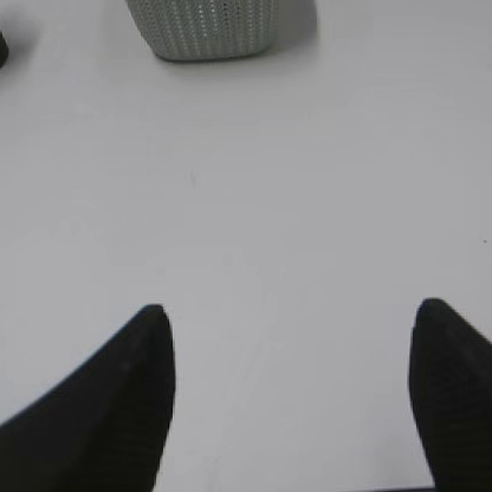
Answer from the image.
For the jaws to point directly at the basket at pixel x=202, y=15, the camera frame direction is up.
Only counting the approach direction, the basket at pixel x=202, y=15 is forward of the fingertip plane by 424 mm.
